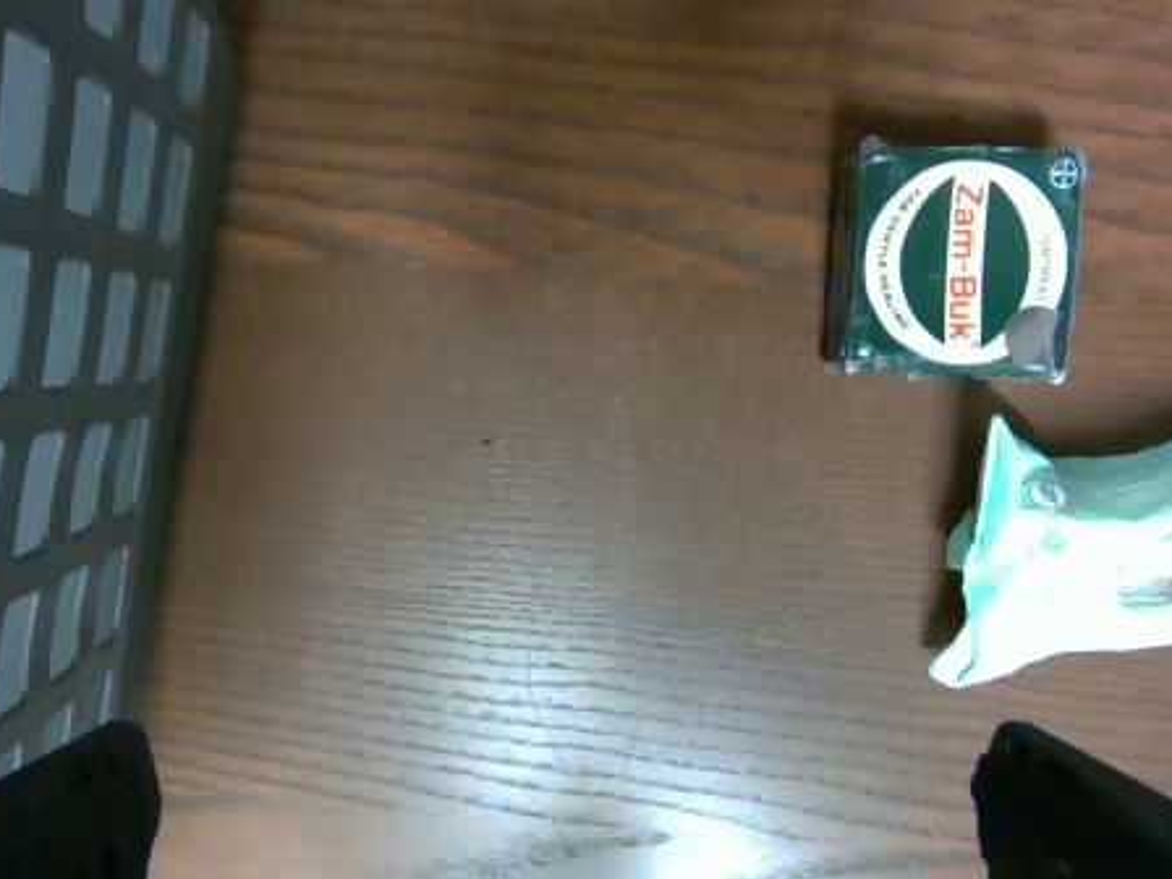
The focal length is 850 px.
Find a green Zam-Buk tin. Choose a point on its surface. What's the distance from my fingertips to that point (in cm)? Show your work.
Where the fingertips would meet: at (548, 773), depth ~ 9.5 cm
Green Zam-Buk tin: at (956, 231), depth ~ 23.1 cm
Forward = object depth - fingertip depth = 23.1 - 9.5 = 13.6 cm
Right of the fingertips ~ 11.0 cm
Down from the fingertips ~ -10.0 cm
Distance = sqrt(forward**2 + right**2 + down**2) = sqrt(13.6**2 + 11.0**2 + (-10.0)**2) = 20.1 cm
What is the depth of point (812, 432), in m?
0.265
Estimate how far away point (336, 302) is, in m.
0.269
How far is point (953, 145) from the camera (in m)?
0.253
